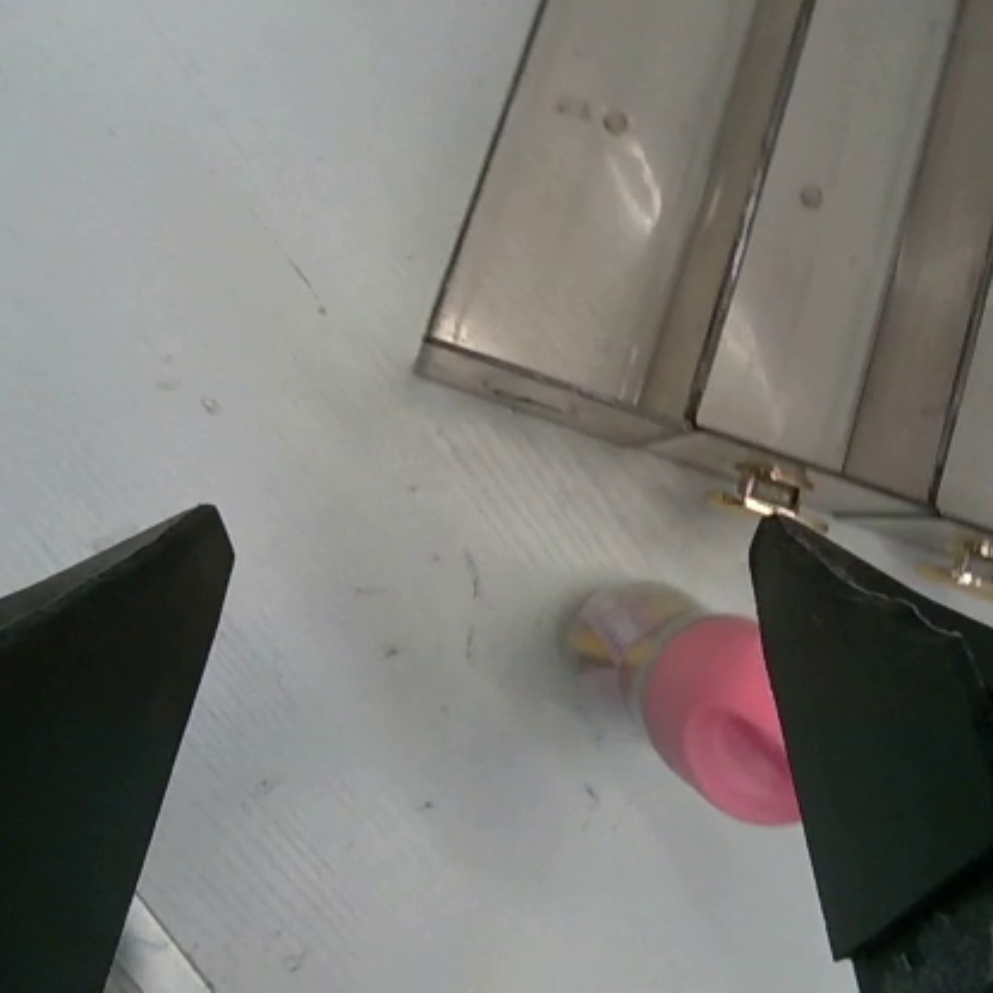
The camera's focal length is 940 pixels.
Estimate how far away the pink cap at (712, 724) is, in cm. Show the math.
Real size ≈ 4.1 cm
Opposite edges: (691, 628), (734, 817)
Size in pixels = √((734 - 691)² + (817 - 628)²) = 194 px
Distance from the camera = focal length · real size / size in pixels = 940 · 4.1 / 194 = 19.9 cm
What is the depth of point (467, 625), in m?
0.313
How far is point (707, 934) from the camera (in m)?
0.318
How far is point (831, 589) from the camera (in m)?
0.114
